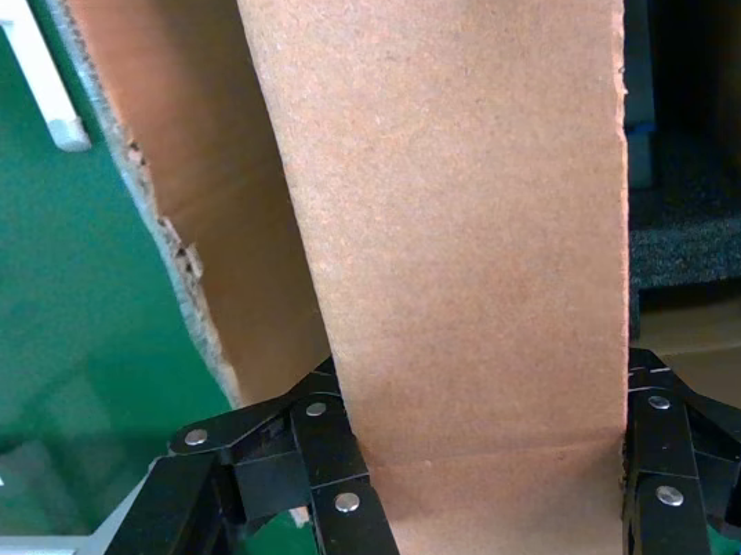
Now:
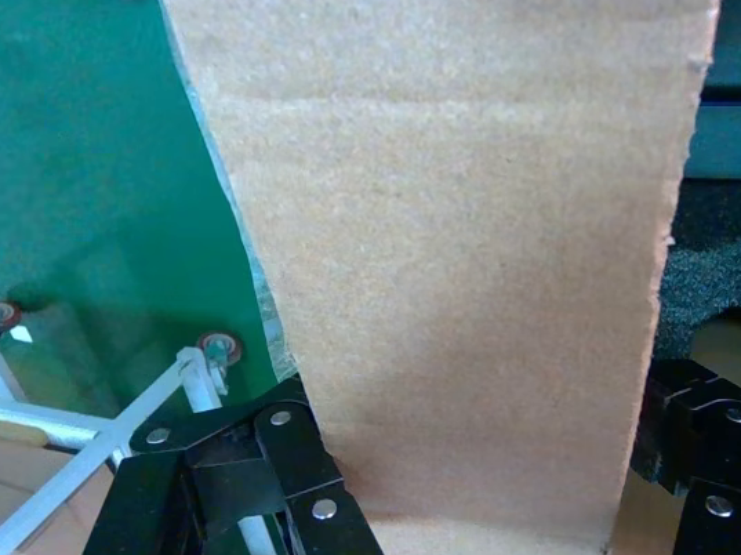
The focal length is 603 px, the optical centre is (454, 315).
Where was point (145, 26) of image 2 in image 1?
[98, 173]
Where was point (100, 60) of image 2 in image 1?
[57, 207]
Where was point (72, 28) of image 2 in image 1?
[30, 184]
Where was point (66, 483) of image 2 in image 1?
out of view
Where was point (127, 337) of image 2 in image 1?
[99, 464]
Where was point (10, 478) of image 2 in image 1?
out of view
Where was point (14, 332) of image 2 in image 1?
out of view
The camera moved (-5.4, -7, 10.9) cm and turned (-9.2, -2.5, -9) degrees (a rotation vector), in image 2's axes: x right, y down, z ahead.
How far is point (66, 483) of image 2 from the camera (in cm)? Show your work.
Match in image 1: out of view, so can't triangulate
Estimated depth ≈ 101.6 cm
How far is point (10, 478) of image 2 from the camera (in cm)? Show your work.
Match in image 1: out of view, so can't triangulate
Estimated depth ≈ 105.9 cm
